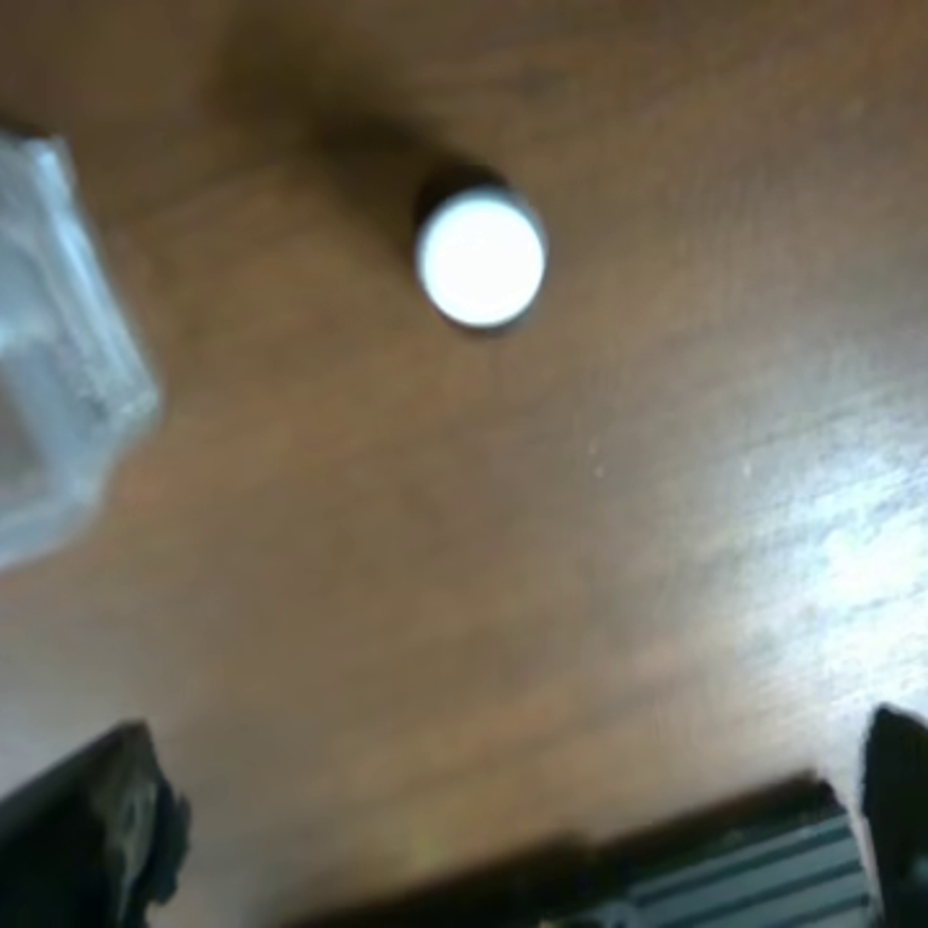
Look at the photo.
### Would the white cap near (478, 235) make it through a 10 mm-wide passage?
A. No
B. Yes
A.

